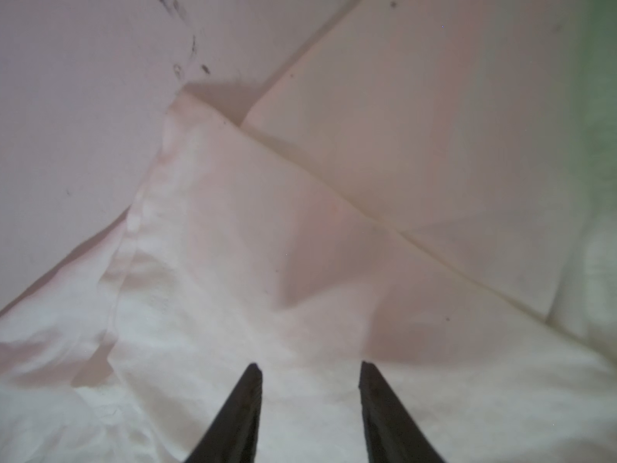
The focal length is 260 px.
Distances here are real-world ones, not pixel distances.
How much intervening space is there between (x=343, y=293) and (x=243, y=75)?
0.098 m

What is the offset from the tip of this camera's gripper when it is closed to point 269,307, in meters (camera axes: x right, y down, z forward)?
(-0.018, -0.015, 0.032)

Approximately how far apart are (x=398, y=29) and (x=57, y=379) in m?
0.286

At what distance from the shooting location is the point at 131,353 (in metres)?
0.155

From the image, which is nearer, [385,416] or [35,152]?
[385,416]

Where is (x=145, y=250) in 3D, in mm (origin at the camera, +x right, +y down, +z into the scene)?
(-89, 10, 141)

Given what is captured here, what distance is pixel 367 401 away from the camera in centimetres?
8.4

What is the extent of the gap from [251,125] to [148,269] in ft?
0.304

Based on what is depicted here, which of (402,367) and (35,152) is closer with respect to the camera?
(402,367)

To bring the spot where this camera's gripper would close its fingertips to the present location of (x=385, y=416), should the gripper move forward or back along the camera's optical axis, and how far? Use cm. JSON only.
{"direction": "back", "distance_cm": 2.7}

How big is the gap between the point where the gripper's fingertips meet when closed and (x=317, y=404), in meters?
0.046

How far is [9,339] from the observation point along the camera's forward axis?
0.653 feet

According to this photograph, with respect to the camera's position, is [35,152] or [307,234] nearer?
[307,234]

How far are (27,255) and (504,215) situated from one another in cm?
27.3

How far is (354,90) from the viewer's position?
0.324 ft

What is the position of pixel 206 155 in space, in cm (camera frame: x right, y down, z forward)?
(-4.8, -3.3, 12.2)

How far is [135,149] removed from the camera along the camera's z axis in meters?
0.134

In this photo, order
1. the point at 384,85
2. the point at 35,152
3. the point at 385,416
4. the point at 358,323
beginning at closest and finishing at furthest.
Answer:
the point at 385,416 < the point at 384,85 < the point at 358,323 < the point at 35,152

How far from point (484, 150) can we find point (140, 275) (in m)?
0.171

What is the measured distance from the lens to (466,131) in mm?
90

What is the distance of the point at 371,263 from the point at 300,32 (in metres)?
0.091

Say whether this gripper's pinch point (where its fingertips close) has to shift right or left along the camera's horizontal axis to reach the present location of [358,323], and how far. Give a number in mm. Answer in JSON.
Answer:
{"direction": "right", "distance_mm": 23}

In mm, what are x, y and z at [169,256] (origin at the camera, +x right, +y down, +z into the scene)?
(-73, 12, 137)

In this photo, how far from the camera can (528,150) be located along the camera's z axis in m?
0.085

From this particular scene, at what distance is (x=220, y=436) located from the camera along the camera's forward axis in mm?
63

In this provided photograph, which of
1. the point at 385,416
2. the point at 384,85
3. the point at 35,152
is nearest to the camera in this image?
the point at 385,416

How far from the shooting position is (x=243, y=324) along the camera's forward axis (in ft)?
0.433
